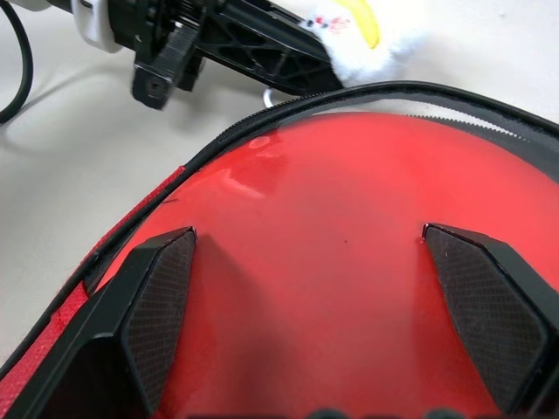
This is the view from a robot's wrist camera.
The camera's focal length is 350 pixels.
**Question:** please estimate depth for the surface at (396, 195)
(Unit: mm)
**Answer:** approx. 113 millimetres

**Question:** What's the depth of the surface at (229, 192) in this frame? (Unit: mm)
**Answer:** approx. 116 millimetres

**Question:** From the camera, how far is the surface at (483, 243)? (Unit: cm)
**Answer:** approx. 7.7 centimetres

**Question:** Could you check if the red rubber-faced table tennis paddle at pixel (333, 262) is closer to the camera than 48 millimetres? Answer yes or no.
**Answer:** no

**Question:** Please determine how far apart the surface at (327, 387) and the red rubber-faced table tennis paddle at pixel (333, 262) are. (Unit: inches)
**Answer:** approx. 1.3 inches

